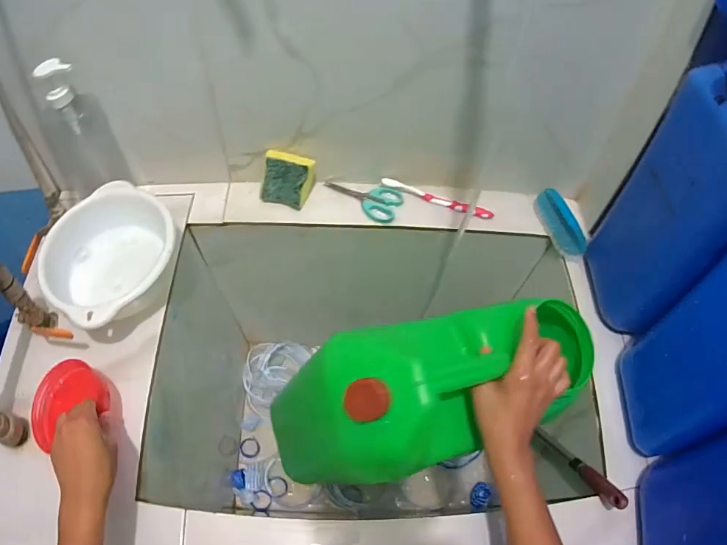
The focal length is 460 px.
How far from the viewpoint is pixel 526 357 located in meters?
0.427

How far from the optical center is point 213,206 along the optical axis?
2.206ft

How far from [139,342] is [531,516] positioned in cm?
51.0

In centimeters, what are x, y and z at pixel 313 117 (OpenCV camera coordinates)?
(-6.8, -22.0, 61.3)

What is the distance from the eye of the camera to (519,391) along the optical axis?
41.8cm

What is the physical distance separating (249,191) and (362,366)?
39.0 centimetres

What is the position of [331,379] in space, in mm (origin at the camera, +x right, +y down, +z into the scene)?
(-31, 106, 441)

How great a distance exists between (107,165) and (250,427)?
1.920 ft

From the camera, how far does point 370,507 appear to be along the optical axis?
0.797 m

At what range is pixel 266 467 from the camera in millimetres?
819

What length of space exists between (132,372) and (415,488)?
603 mm

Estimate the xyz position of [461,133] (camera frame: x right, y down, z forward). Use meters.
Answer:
(0.156, -0.216, 0.674)

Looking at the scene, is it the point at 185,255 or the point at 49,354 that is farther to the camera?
the point at 185,255

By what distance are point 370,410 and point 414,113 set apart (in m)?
0.433

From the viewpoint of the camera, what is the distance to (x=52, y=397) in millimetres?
470

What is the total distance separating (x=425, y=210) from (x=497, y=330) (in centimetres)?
24.7

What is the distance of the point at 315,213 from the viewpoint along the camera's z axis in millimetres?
678

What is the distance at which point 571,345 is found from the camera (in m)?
0.538

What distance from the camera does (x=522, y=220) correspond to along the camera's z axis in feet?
2.362
